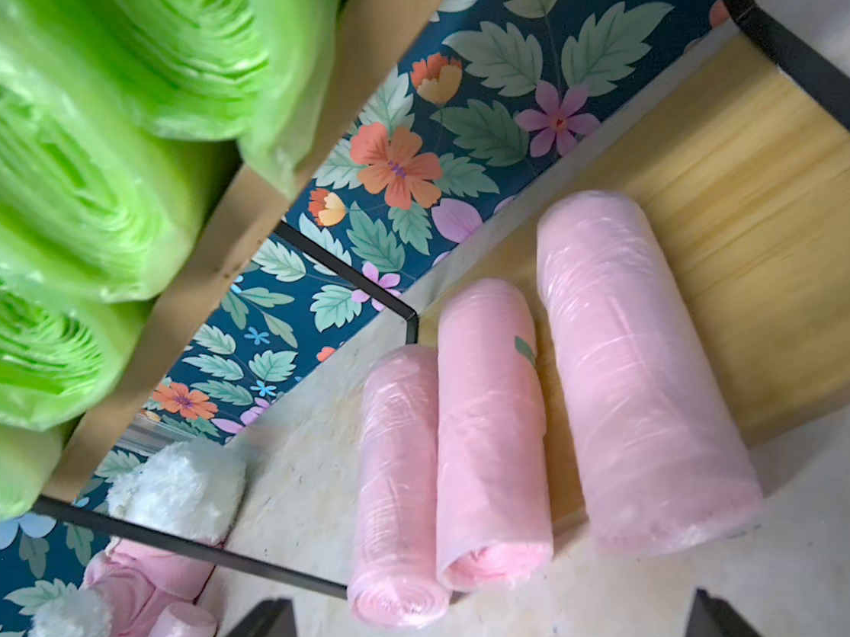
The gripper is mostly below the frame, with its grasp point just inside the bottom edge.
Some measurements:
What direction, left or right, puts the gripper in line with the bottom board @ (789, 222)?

right

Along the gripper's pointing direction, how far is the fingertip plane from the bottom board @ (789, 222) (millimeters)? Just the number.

135

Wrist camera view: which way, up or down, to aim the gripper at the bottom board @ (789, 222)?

up

